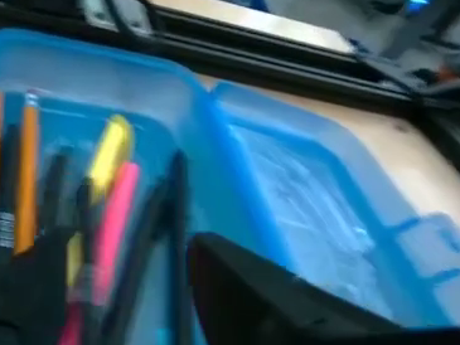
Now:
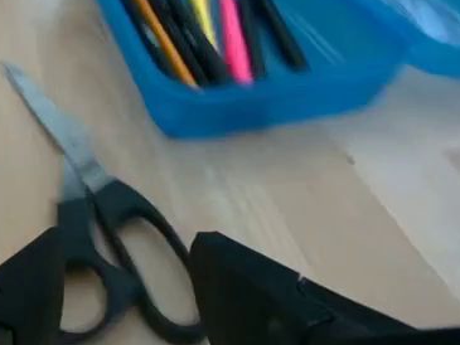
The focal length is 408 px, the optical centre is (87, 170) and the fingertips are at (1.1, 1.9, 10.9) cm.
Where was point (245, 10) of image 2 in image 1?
[148, 218]
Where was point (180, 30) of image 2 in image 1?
[51, 217]
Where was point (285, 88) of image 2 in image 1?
out of view
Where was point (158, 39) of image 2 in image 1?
[15, 224]
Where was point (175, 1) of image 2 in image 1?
[64, 176]
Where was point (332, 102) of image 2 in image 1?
out of view
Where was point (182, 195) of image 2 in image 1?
out of view
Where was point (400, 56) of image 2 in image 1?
out of view
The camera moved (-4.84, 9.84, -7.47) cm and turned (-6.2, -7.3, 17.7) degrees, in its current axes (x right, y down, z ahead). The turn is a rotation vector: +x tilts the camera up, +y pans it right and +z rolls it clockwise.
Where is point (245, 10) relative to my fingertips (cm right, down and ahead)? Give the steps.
Same point in image 1: (148, 218)
Lens distortion: small
Without the rotation = (148, 218) rotated by (6.2, 7.3, -17.7) degrees = (207, 146)
Disparity in y = 146 - 10 = 136 px
Pixels from centre = 146 - 170 = -24 px
Depth = (focal length * move down - pixels from centre * move ahead) / disparity = (408 * 9.84 - (-24) * (-7.47)) / 136 = (4014.72 - 179.28) / 136 = 3835.44 / 136 = 28.2 cm
Right of the camera ~ 11.0 cm
Down from the camera ~ -11.2 cm
Offset = (right, down, depth) - fingertips = (11.0, -11.2, 28.2) - (1.1, 1.9, 10.9) = (9.9, -13.1, 17.3) cm
Between the fingers? no
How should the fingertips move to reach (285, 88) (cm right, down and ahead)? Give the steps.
Same point in image 1: out of view, so can't triangulate
Depth by eye ~ 18.8 cm
Right of the camera = (x - centre x) * depth / focal length = (285 - 87) * 18.8 / 408 = 9.1 cm
Down from the camera = (y - centre y) * depth / focal length = (88 - 170) * 18.8 / 408 = -3.8 cm
Offset = (right, down, depth) - fingertips = (9.1, -3.8, 18.8) - (1.1, 1.9, 10.9) = (8.0, -5.7, 7.9) cm
Between the fingers? no
